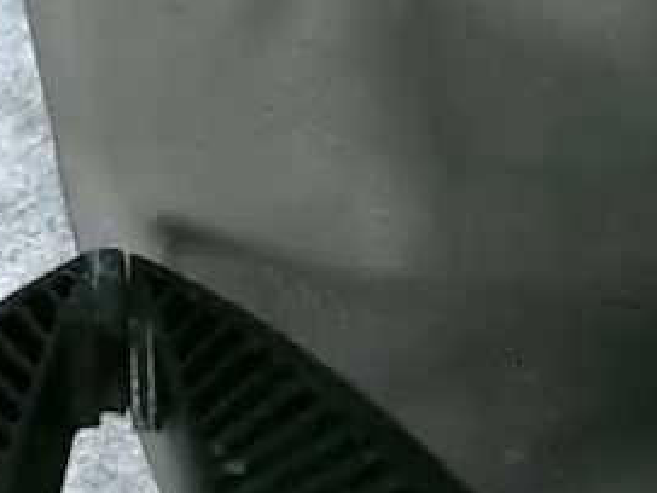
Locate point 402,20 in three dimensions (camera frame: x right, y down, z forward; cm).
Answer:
(0.9, -2.8, 13.8)

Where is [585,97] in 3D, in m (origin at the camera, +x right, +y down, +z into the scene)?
(0.033, -0.019, 0.147)

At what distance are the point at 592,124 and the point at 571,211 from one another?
0.013 metres

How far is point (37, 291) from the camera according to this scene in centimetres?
11.9

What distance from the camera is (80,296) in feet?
0.398

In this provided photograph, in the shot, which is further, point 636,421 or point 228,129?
point 636,421

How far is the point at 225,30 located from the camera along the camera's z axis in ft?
0.449

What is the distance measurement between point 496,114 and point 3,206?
0.069m

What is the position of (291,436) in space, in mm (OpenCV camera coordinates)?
(-3, 16, 100)

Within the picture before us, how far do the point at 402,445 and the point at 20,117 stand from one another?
7.4 cm

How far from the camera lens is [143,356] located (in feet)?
0.386

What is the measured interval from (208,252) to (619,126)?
0.186 ft

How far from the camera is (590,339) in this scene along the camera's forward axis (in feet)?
0.551

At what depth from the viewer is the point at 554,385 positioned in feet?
0.565

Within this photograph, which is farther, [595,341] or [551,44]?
[595,341]

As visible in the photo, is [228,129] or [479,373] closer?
[228,129]

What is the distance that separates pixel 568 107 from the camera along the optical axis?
0.484 feet

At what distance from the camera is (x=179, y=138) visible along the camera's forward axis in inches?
5.68

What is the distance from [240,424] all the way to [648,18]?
0.077 metres

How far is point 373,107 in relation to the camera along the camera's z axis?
0.144m
